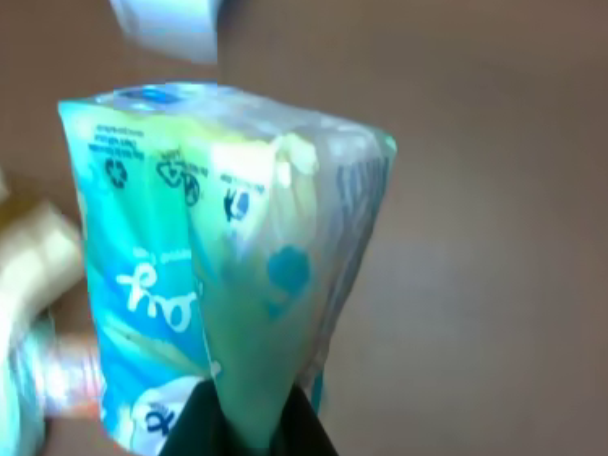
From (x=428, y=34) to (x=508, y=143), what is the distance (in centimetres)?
10.5

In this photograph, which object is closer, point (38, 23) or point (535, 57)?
point (535, 57)

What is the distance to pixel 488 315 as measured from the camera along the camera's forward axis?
0.358m

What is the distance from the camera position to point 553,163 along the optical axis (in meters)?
0.382

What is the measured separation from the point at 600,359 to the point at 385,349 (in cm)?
13.5

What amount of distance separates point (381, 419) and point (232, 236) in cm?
30.2

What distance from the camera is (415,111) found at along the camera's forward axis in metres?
0.398

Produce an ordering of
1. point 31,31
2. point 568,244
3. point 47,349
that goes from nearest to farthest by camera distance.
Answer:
point 47,349 < point 568,244 < point 31,31

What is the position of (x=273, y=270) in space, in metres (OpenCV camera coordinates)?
(-0.005, 0.006, 0.076)

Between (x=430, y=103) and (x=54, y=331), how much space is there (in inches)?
12.55

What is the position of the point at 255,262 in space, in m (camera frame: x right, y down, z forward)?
(-0.007, 0.005, 0.076)

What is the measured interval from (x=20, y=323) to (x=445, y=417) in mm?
280

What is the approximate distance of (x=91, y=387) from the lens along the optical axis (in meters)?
0.343

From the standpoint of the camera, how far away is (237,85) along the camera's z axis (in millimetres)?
410

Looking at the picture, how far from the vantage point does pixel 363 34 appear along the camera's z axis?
41.6 centimetres

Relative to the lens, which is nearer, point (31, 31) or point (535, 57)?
point (535, 57)

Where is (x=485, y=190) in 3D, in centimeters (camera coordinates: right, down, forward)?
(12.7, -2.6, 37.9)

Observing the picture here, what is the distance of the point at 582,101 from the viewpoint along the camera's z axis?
393mm

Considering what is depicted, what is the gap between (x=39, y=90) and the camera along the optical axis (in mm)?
418

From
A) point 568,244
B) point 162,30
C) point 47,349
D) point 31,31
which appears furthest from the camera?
point 31,31

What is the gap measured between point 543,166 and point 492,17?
0.414 ft

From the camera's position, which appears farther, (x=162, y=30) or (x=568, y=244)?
(x=162, y=30)

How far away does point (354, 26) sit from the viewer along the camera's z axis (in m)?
0.419
